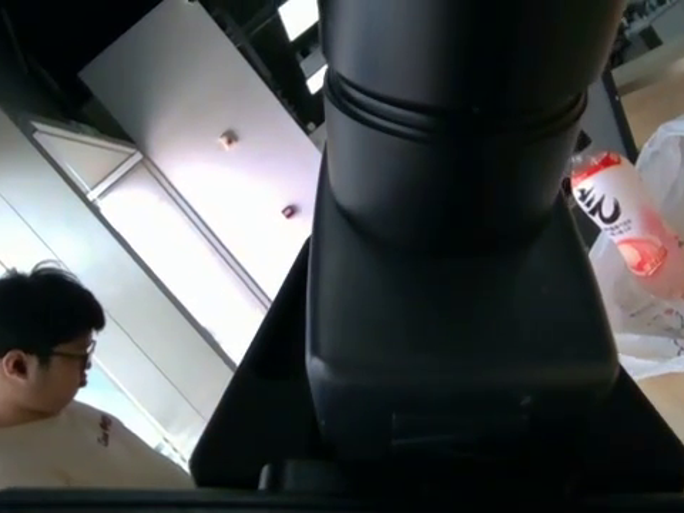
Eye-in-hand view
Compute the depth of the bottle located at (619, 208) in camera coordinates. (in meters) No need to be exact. Roughly 0.45 meters
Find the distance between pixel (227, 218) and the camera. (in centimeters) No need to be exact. Roughly 400 centimeters
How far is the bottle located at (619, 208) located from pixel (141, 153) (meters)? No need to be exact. Roughly 4.09 meters
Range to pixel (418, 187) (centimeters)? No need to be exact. Roughly 6 centimeters
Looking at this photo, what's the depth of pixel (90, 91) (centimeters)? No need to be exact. Roughly 394 centimeters
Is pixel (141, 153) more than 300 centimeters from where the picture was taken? Yep
